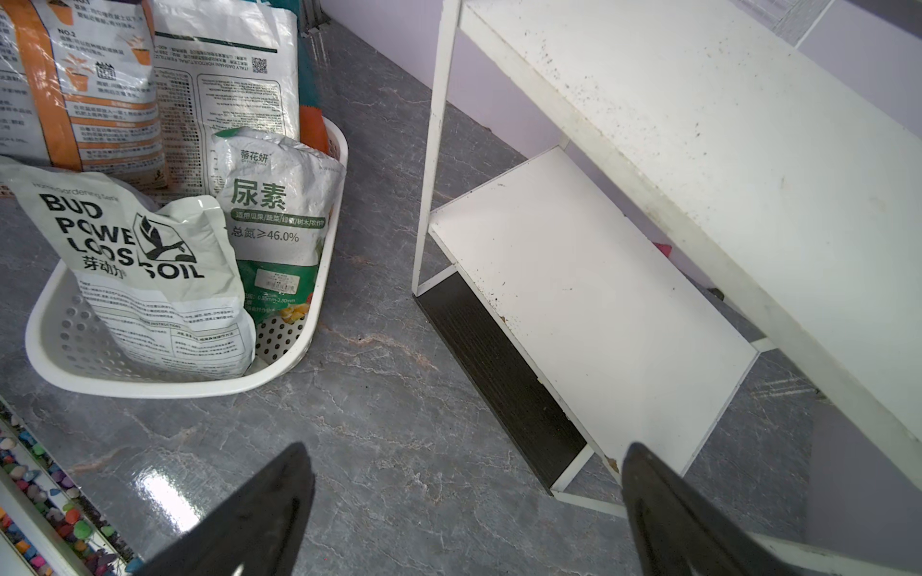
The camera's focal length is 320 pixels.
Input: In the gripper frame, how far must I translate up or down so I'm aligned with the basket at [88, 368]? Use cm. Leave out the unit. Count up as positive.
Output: -11.2
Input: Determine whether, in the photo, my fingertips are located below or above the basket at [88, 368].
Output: below
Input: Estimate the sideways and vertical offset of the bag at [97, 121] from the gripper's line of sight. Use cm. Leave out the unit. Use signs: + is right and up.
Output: -29.2, 7.9
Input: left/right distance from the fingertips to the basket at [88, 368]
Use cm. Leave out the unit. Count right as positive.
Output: -34.5
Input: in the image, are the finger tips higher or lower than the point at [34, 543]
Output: higher
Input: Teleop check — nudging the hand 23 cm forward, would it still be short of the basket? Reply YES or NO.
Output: NO
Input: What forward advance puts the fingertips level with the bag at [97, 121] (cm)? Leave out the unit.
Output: 21.5
